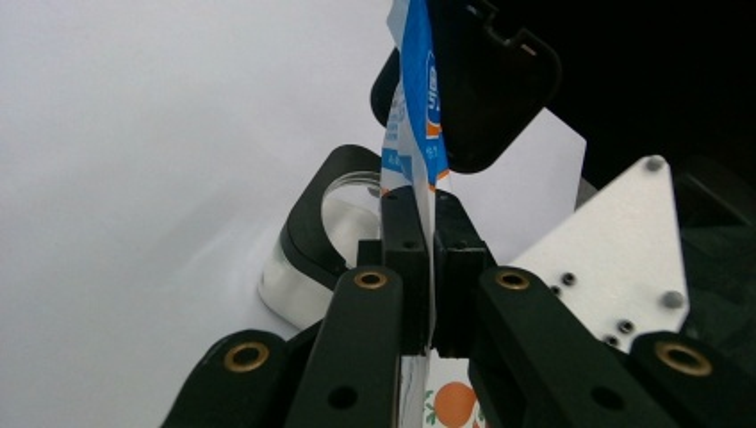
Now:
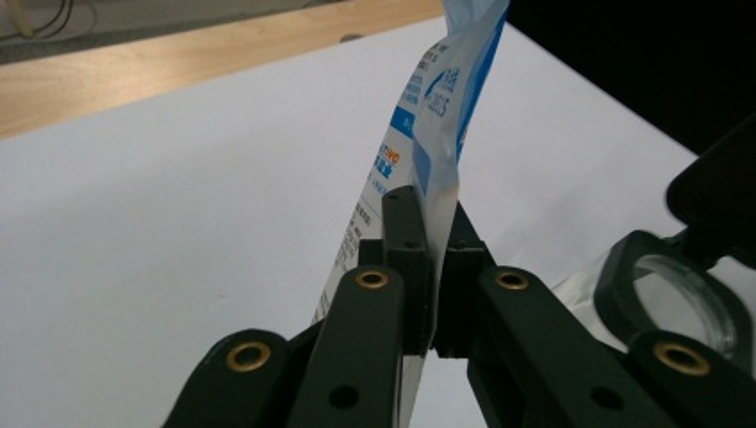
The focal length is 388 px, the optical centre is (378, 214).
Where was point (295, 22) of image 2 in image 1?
out of view
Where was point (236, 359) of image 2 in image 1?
on the gripper
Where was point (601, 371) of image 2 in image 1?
on the gripper
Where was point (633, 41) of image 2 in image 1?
out of view
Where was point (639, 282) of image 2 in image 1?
[339, 204]
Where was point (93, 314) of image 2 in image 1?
out of view
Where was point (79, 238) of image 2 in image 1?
out of view
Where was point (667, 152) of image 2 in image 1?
hidden
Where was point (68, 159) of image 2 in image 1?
out of view
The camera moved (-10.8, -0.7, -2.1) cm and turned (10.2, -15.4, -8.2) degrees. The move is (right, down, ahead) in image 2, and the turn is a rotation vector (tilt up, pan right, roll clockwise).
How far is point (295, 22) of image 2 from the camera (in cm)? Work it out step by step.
In image 1: out of view, so can't triangulate
Depth by eye ≈ 42.9 cm
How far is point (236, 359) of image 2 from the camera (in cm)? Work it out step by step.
In image 1: it moves with the camera, so can't triangulate
Depth by eye ≈ 5.9 cm
